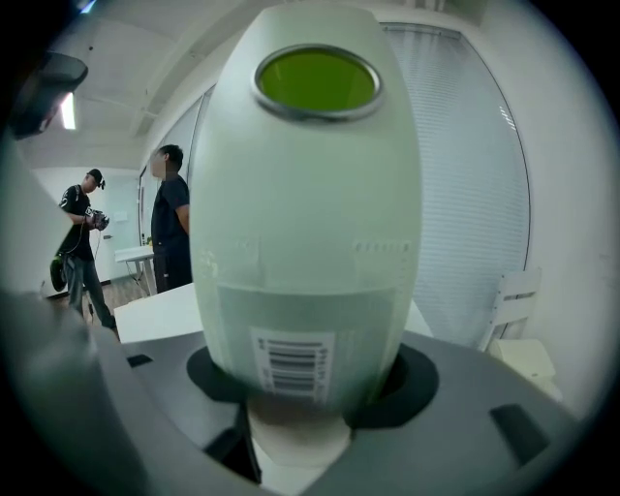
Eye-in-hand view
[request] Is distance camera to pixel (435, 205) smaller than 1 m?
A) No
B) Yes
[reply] B
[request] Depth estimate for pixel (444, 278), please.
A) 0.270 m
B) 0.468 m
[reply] B
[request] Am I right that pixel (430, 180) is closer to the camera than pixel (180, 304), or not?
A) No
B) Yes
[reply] B
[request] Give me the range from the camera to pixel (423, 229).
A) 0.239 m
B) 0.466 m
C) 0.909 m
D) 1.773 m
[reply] B
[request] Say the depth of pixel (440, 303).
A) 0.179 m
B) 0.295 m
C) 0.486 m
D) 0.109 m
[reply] C
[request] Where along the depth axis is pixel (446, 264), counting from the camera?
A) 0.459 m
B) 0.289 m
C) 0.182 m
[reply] A
